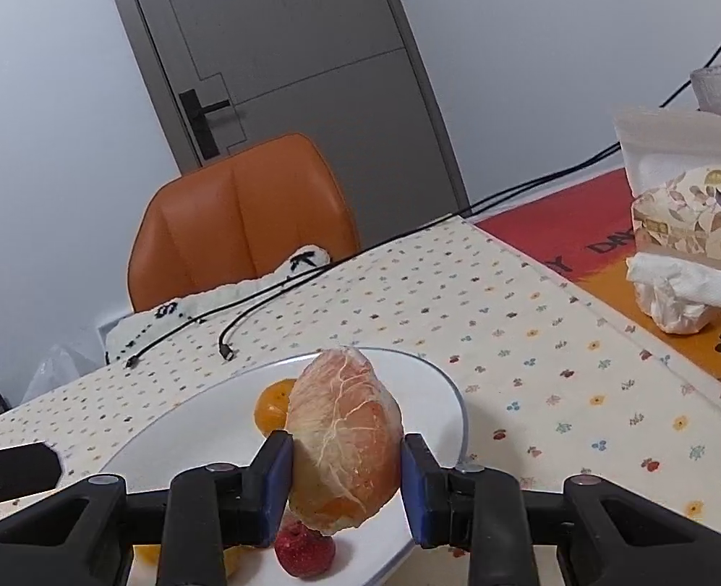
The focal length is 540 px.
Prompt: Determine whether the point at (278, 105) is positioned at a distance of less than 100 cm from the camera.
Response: No.

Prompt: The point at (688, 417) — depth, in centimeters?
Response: Close to 20 cm.

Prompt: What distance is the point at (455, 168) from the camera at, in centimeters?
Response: Approximately 183 cm.

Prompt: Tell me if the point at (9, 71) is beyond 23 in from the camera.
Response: Yes.

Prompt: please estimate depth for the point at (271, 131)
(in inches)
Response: The point at (271, 131) sits about 66 in away.

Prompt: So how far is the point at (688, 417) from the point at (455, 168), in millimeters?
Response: 1705 mm

